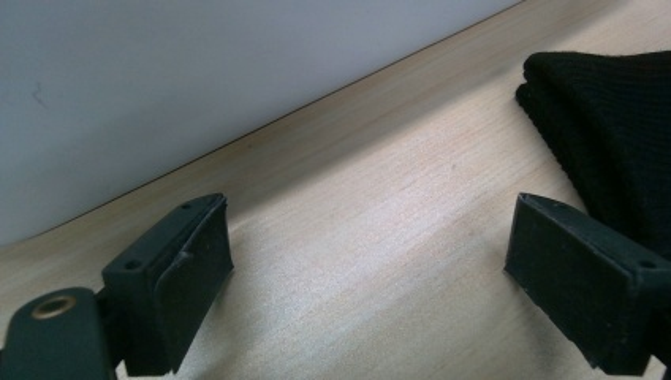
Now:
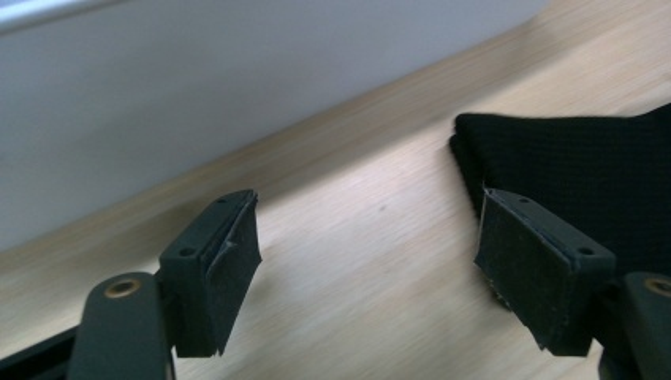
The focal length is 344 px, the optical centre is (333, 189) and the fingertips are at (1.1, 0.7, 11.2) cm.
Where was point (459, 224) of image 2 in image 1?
[546, 176]
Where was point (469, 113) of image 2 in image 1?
[542, 52]
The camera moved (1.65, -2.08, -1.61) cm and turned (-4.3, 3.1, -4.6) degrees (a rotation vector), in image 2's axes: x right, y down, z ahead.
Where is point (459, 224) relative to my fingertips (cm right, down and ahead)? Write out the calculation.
Match in image 1: (546, 176)
Lens distortion: small
With the camera's turn undone = (546, 176) rotated by (4.3, -3.1, 4.6) degrees = (523, 167)
Shift in x = 523 - 459 = 64 px
Pixels from centre = 523 - 333 = 190 px
Depth = (focal length * move right - pixels from centre * move ahead) / shift = (344 * 1.65 - 190 * (-1.61)) / 64 = (567.6 - (-305.9)) / 64 = 873.5 / 64 = 13.6 cm
Right of the camera = (x - centre x) * depth / focal length = (459 - 333) * 13.6 / 344 = 5.0 cm
Down from the camera = (y - centre y) * depth / focal length = (224 - 189) * 13.6 / 344 = 1.4 cm
Offset = (right, down, depth) - fingertips = (5.0, 1.4, 13.6) - (1.1, 0.7, 11.2) = (3.9, 0.7, 2.4) cm
Between the fingers? no
